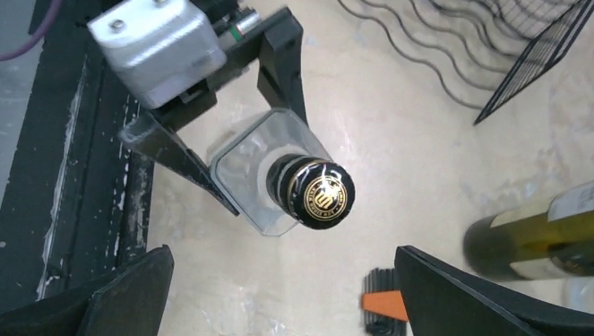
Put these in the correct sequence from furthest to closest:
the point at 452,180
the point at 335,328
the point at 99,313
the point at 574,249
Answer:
the point at 452,180, the point at 335,328, the point at 574,249, the point at 99,313

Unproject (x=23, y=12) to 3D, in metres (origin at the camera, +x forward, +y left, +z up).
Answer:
(0.436, 0.318, 0.180)

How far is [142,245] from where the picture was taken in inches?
15.38

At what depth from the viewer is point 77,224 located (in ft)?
1.244

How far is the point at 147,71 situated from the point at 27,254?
308mm

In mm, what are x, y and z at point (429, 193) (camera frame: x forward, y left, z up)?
(472, -159, -30)

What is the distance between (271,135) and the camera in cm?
23.2

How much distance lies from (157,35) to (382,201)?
1.171 feet

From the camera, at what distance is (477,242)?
430mm

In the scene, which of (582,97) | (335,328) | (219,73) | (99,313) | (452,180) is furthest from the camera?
(582,97)

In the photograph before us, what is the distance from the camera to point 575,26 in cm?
43.8

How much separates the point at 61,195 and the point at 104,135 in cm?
7.5

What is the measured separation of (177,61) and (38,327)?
113 millimetres

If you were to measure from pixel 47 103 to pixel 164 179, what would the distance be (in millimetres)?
151

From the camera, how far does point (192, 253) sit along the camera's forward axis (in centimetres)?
39.7

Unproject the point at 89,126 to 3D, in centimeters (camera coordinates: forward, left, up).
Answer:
(41.2, 22.4, 4.4)

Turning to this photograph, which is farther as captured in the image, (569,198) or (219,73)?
(569,198)

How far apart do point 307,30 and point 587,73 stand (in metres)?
0.439

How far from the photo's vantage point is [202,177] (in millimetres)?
259

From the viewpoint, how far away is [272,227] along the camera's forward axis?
24.2 cm

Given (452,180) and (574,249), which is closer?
(574,249)

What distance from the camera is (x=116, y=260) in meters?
0.379

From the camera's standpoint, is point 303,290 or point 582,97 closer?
point 303,290
